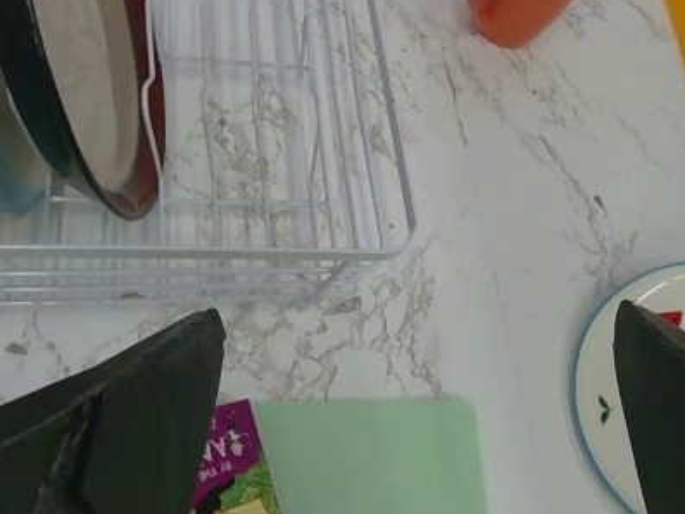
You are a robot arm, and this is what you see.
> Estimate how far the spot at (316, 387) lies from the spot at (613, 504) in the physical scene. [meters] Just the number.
0.205
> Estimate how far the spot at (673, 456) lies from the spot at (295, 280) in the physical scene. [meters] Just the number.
0.336
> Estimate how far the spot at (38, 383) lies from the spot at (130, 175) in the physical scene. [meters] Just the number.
0.120
